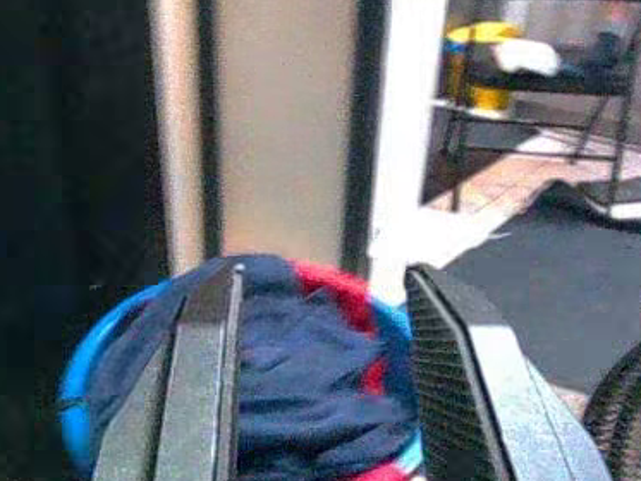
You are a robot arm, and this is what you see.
true distance the point at [100, 413] to the point at [456, 330] ... 48.6 cm
true distance the point at [74, 444] to the point at [98, 328] ... 12.6 cm
true distance the point at [227, 368] to the point at [435, 289] ... 3.5 cm
the point at [227, 368] camera distance ... 8.2 cm
the point at [456, 330] depth from viewpoint ... 9.2 cm
distance camera to the point at [100, 413] ... 52.6 cm
camera-to-point at [435, 289] distance ... 10.3 cm
